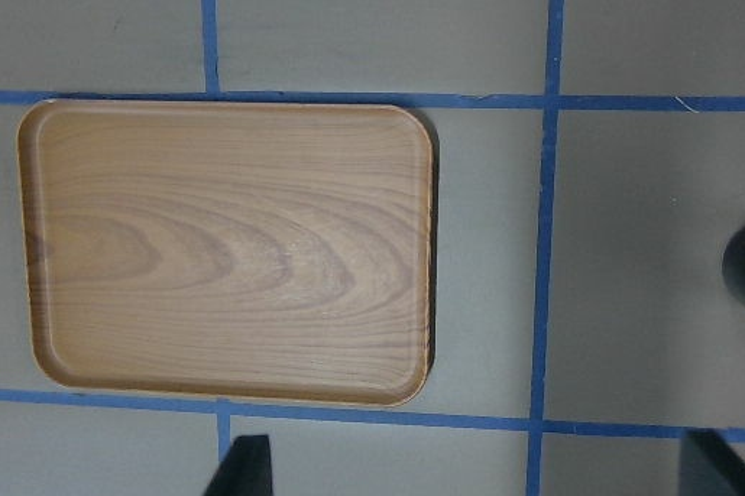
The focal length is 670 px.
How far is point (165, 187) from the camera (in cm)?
49.6
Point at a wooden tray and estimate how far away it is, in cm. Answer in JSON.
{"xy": [223, 249], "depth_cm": 50.0}
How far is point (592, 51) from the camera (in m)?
0.45
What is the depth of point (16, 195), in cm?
50.8
